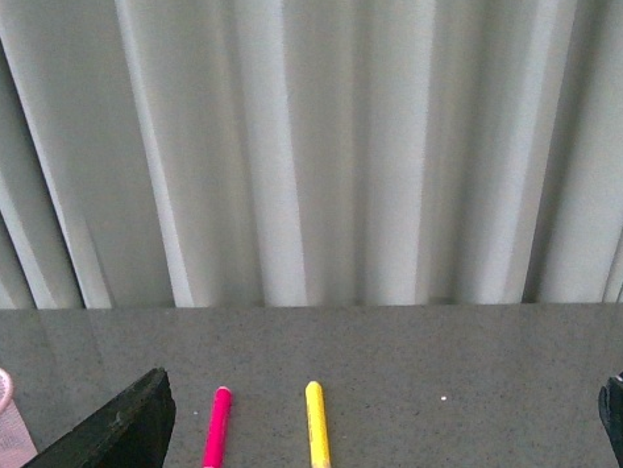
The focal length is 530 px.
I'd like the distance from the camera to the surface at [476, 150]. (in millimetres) ~617 millimetres
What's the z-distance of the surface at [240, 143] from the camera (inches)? ~25.2 inches
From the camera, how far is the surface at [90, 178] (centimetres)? ~61.9 centimetres
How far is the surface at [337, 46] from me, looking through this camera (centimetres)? ~57.2 centimetres
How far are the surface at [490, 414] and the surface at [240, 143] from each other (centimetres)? ~41.0 centimetres
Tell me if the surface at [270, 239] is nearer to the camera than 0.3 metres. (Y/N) N
